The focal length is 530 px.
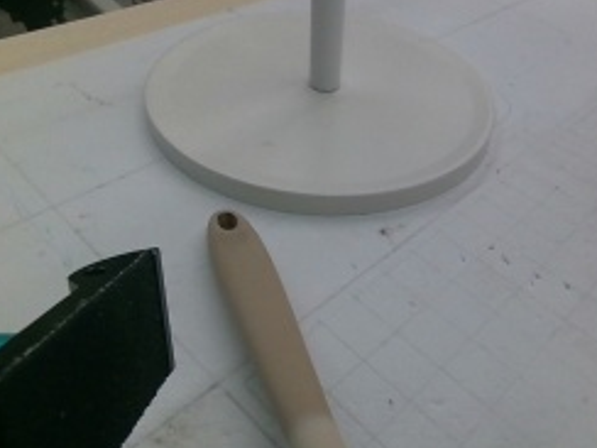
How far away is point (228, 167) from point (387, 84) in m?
0.125

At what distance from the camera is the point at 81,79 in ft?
1.154

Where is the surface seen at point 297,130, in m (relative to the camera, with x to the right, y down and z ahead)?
(0.000, -0.051, 0.296)

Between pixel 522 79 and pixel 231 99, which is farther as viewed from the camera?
pixel 522 79

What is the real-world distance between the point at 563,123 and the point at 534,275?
0.143 metres

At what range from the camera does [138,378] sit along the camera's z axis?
0.285 ft

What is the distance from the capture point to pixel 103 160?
0.964 ft

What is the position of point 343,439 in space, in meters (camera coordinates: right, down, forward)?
(0.016, 0.076, 0.183)

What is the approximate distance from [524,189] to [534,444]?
146mm

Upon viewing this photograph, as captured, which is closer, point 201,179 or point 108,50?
point 201,179

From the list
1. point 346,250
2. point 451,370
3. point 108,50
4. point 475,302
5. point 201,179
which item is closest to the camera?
point 451,370

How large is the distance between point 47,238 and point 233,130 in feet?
0.342

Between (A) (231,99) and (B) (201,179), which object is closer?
(B) (201,179)

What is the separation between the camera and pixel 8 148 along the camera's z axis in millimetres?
300

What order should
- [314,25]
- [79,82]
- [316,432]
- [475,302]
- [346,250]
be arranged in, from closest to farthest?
[316,432] → [475,302] → [346,250] → [314,25] → [79,82]

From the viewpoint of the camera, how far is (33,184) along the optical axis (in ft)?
0.917

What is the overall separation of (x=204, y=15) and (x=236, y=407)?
0.331 metres

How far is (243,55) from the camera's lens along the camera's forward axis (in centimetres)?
35.6

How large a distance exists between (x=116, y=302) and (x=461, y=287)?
0.180 meters

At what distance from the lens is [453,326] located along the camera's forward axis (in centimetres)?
21.6

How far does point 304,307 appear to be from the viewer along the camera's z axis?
224mm

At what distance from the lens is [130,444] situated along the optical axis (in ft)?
0.605

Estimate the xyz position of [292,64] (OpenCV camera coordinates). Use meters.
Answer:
(-0.003, -0.102, 0.349)
